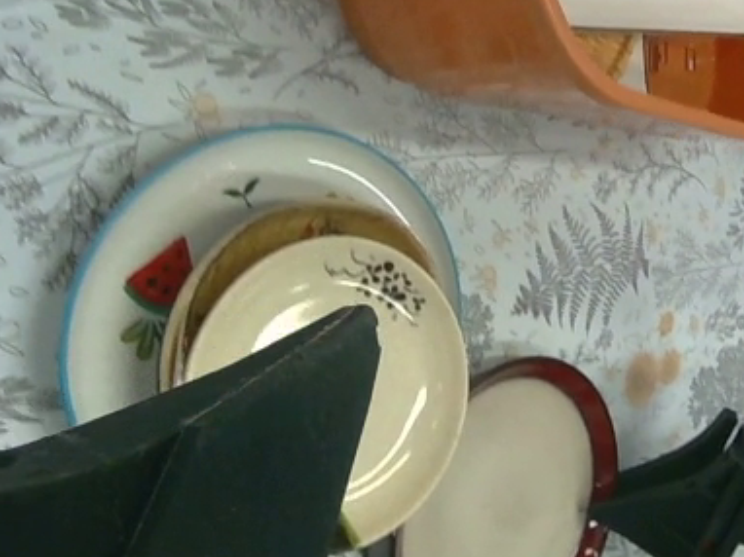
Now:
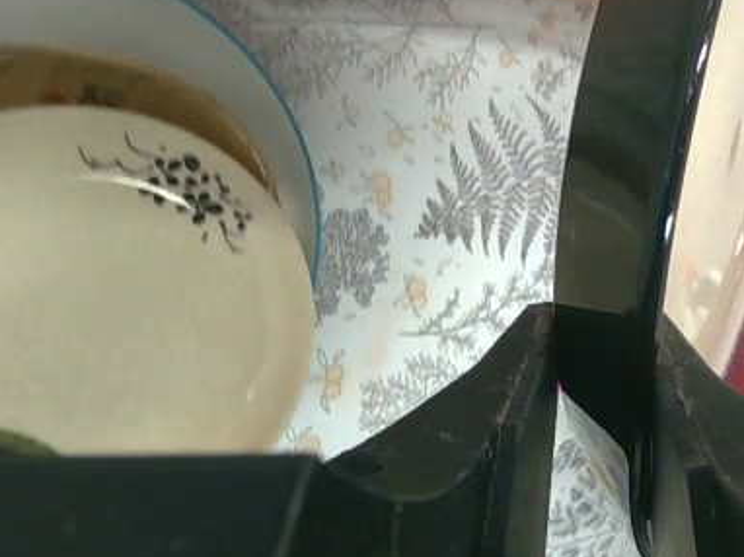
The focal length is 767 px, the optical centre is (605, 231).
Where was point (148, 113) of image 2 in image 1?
[359, 234]
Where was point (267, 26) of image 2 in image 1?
[417, 162]
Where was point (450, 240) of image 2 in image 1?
[536, 316]
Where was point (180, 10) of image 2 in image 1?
[374, 160]
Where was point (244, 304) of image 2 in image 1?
[412, 366]
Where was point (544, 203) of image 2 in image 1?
[602, 285]
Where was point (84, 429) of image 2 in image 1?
hidden
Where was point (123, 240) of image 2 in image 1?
hidden
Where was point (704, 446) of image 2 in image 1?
on the gripper
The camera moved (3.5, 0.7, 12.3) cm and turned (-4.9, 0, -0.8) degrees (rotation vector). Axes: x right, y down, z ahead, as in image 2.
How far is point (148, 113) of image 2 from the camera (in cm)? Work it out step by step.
Same point in image 1: (359, 234)
Lens distortion: small
Without the rotation = (359, 234) rotated by (4.9, 0, 0.8) degrees = (359, 165)
Disparity in x = 359 - 148 = 211 px
Pixels from centre = 359 - 605 = -246 px
Depth = (focal length * move right - pixels from centre * move ahead) / disparity = (767 * 3.5 - (-246) * 12.3) / 211 = (2684.5 - (-3025.8)) / 211 = 5710.3 / 211 = 27.1 cm
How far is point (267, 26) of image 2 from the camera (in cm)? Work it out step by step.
Same point in image 1: (417, 162)
Lens distortion: small
Without the rotation = (417, 162) rotated by (4.9, 0, 0.8) degrees = (416, 93)
Disparity in x = 416 - 267 = 149 px
Pixels from centre = 416 - 605 = -189 px
Depth = (focal length * move right - pixels from centre * move ahead) / disparity = (767 * 3.5 - (-189) * 12.3) / 149 = (2684.5 - (-2324.7)) / 149 = 5009.2 / 149 = 33.6 cm
